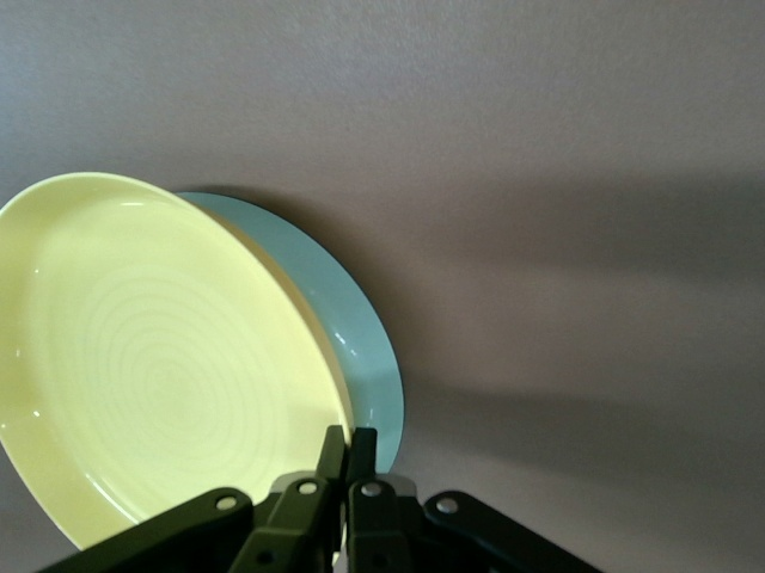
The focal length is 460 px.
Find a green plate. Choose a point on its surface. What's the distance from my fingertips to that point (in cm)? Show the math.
Where the fingertips would meet: pixel (355, 456), depth ≈ 16.4 cm
Green plate: pixel (359, 346), depth ≈ 18.1 cm
Ahead = object depth - fingertip depth = 18.1 - 16.4 = 1.7 cm
Right of the fingertips ≈ 0.1 cm
Down from the fingertips ≈ -3.7 cm
Straight-line distance = sqrt(ahead^2 + right^2 + down^2) = sqrt(1.7^2 + 0.1^2 + (-3.7)^2) = 4.1 cm
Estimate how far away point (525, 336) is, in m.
0.17
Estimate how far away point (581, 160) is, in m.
0.15
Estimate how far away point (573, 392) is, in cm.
17.7
